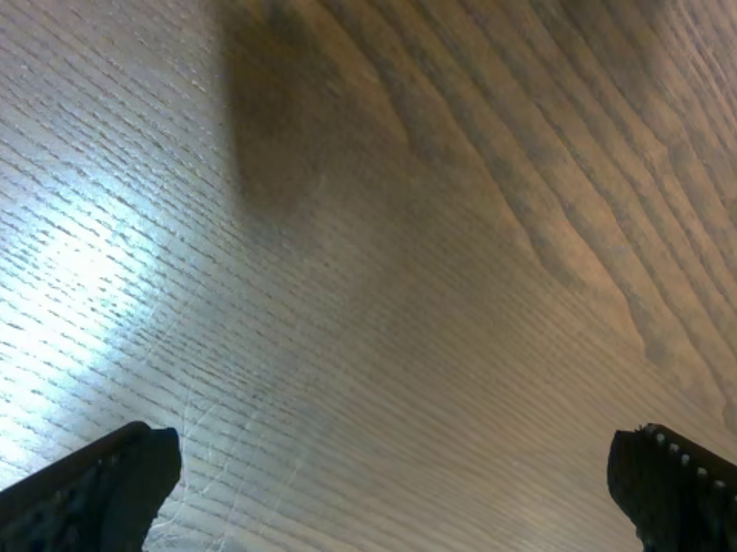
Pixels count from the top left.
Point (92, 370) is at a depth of 18.3 centimeters.
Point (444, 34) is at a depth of 16.7 centimeters.
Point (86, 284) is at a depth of 17.2 centimeters.
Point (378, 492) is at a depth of 23.3 centimeters.
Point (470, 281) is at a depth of 20.4 centimeters.
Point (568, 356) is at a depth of 22.9 centimeters.
